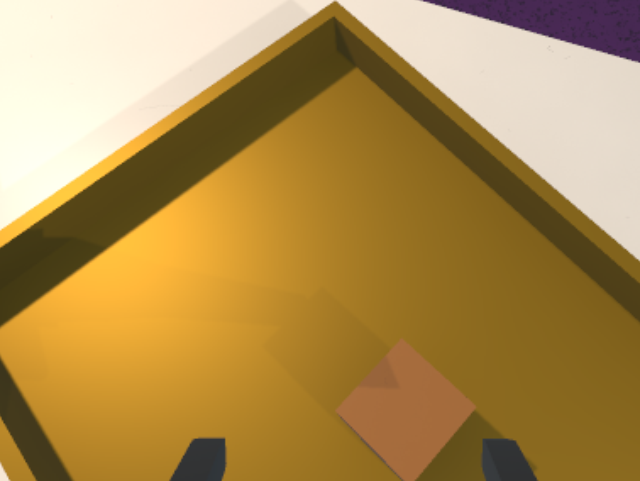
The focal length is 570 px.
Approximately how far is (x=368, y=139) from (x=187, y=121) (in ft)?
0.204

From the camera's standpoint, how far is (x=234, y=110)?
20.5cm

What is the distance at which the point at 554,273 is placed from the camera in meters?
0.177

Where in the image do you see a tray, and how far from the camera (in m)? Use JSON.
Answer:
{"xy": [307, 290], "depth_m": 0.184}

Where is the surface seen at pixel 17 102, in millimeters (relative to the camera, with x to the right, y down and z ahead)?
(-117, -54, 227)

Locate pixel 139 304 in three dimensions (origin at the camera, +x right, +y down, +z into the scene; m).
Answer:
(-0.057, 0.020, 0.188)

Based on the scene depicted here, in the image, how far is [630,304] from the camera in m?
0.167

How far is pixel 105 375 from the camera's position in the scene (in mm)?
180

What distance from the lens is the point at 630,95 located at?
20.2 centimetres

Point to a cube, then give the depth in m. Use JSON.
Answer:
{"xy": [405, 412], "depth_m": 0.143}

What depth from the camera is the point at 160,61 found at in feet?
0.750

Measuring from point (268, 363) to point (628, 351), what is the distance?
10.8cm

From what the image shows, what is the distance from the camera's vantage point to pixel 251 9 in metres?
0.234

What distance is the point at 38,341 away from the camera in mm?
187
